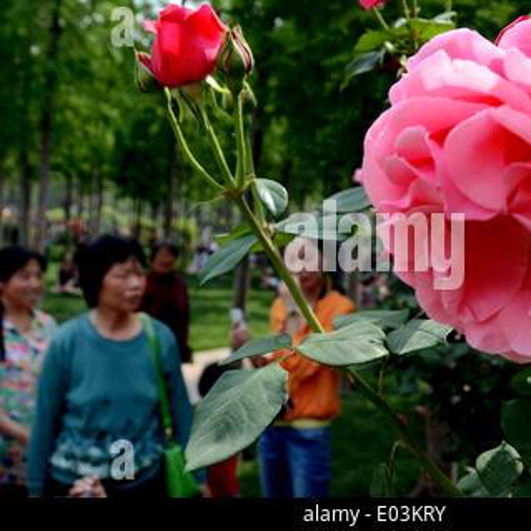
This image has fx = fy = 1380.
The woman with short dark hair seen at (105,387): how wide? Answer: Around 0.43 meters.
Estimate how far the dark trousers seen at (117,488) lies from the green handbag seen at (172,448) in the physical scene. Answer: Around 0.21 meters.
